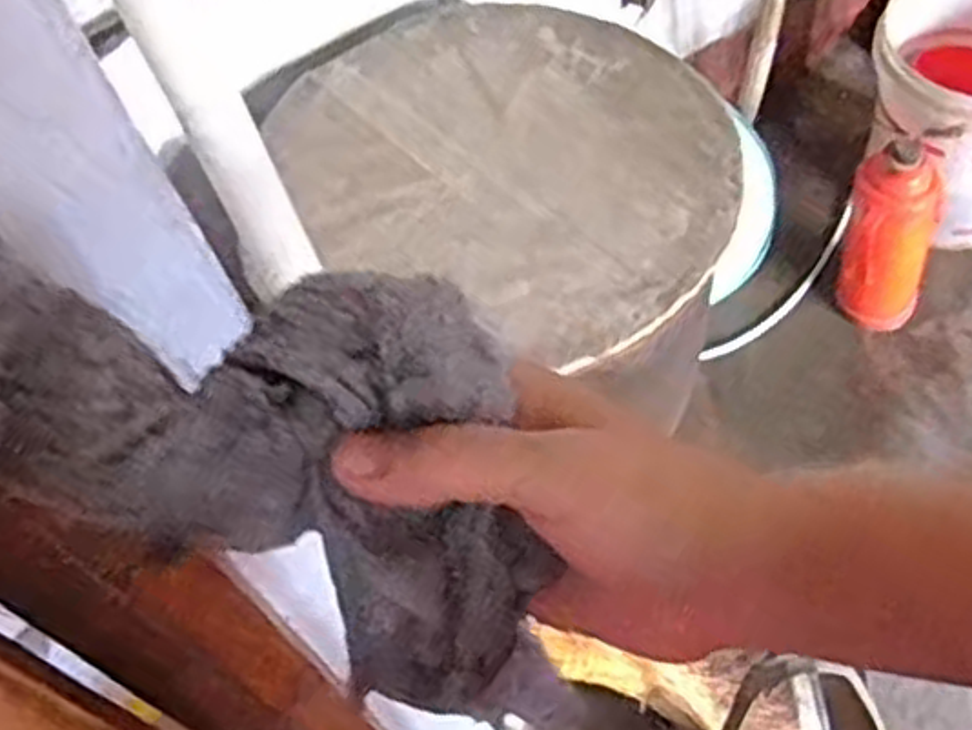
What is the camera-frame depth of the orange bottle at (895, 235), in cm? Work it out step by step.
Edges: (909, 138), (870, 332)
Actual size across the line of sight: about 29.0 cm
Size in the image = sqrt((909 - 870)^2 + (332 - 138)^2) = 198 px
Focal length: about 1120 px
Distance = focal length * actual size / size in the image = 1120 * 29.0 / 198 = 164.0 cm
